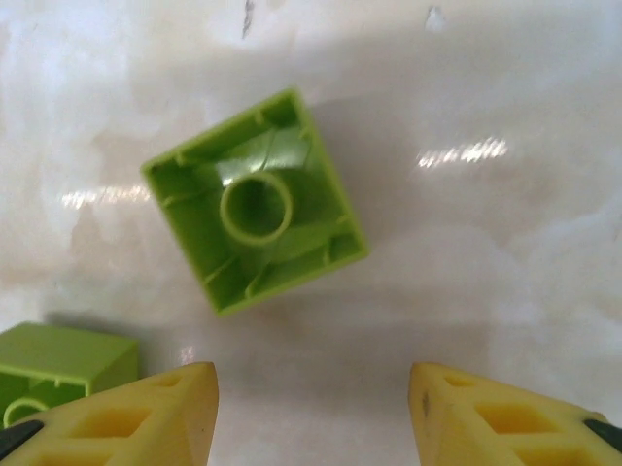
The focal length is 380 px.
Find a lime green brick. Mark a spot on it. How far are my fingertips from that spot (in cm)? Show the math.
Where the fingertips would meet: at (313, 381), depth: about 9.3 cm
Lime green brick: at (249, 194), depth: about 8.5 cm
Forward = object depth - fingertip depth = 8.5 - 9.3 = -0.8 cm
Right of the fingertips: about -1.4 cm
Down from the fingertips: about -4.5 cm
Distance = sqrt(forward^2 + right^2 + down^2) = sqrt((-0.8)^2 + (-1.4)^2 + (-4.5)^2) = 4.8 cm
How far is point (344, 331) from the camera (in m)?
0.095
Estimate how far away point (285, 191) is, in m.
0.074
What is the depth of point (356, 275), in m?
0.092
